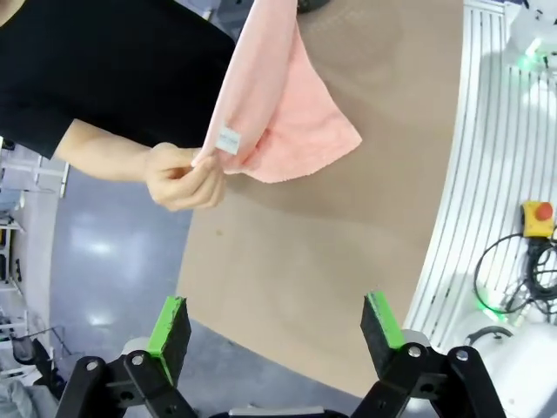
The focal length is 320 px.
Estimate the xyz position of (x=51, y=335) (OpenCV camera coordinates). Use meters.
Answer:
(-2.494, 1.343, 2.671)

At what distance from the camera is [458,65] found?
0.570 metres

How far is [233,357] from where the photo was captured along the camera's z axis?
1.805m

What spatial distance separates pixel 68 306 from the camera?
2641mm

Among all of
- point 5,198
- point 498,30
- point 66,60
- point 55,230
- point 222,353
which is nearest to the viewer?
point 66,60

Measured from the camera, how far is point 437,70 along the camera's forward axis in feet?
1.942

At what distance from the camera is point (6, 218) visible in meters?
3.270

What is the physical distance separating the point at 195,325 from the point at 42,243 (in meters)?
2.417

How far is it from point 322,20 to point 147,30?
17.52 inches

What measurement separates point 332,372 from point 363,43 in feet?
2.563

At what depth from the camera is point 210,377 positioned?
6.133 feet

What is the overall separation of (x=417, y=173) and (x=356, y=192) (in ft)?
0.450

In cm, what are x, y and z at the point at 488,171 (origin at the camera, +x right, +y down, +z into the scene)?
(52.3, -10.4, 65.5)

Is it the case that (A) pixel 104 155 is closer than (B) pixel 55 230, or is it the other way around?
(A) pixel 104 155

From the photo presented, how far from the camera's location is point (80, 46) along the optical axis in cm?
45.7

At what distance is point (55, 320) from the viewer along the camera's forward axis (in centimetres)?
277.9

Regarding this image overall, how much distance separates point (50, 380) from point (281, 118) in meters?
3.415

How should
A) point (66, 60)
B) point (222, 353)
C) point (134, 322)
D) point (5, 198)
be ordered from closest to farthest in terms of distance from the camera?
point (66, 60) → point (222, 353) → point (134, 322) → point (5, 198)

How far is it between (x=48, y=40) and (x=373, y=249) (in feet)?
2.517

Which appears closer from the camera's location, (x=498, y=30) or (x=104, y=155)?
(x=104, y=155)

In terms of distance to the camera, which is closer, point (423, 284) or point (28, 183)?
point (423, 284)

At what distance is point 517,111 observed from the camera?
2.029ft

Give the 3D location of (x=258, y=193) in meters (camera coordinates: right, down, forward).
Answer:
(-0.047, -0.050, 0.766)
